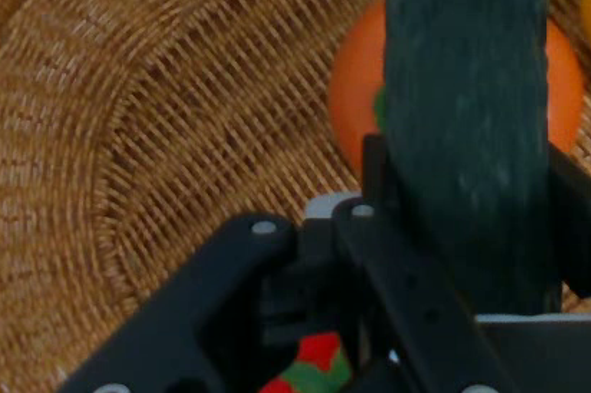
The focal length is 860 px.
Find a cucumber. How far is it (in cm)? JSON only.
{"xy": [465, 60], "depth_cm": 15.9}
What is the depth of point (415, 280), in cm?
11.9
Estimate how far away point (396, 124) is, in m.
0.168
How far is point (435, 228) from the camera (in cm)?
16.0
